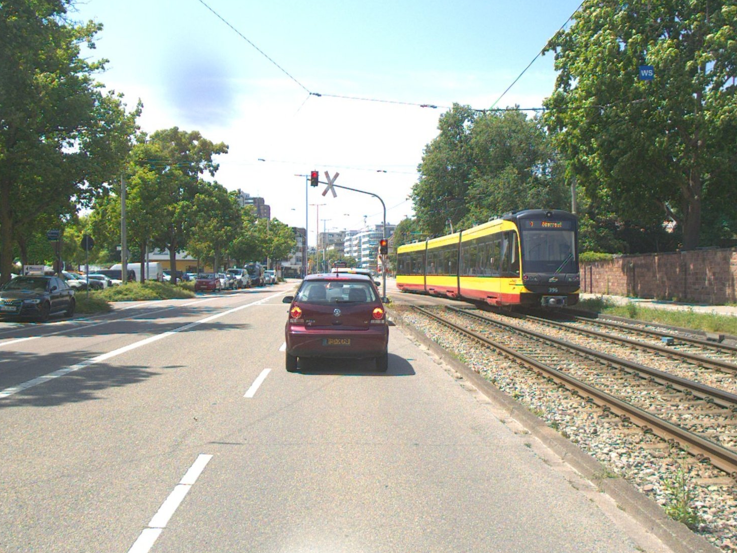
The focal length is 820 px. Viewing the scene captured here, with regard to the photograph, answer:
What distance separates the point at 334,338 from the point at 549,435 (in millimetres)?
5085

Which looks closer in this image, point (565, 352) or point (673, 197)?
point (565, 352)

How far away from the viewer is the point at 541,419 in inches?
322

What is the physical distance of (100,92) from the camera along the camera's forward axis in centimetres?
3071

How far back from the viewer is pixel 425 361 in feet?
46.9

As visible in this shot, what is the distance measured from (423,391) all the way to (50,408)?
456 cm

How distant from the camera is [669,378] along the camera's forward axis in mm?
11894

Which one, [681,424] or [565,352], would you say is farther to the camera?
[565,352]

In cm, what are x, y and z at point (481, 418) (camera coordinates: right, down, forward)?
(119, 142, 862)

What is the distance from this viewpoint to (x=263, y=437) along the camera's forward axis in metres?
7.56

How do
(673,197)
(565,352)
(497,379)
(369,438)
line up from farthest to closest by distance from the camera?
(673,197) → (565,352) → (497,379) → (369,438)

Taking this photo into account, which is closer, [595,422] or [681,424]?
[681,424]

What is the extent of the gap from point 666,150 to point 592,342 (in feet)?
51.8

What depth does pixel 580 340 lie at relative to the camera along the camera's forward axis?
18874mm

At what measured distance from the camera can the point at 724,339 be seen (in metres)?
18.3

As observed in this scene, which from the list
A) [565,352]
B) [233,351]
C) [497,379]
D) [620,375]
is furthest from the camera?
[565,352]

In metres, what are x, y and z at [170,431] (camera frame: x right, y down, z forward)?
(-1.89, 1.41, 7.73)

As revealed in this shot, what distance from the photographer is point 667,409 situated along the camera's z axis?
9653 mm

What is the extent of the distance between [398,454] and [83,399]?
15.0ft

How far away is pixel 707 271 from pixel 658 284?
196 inches

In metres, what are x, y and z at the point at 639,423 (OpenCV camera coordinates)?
(2.87, 1.48, 8.71)

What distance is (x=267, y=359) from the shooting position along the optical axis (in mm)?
14035

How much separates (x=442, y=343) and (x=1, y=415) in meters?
10.2
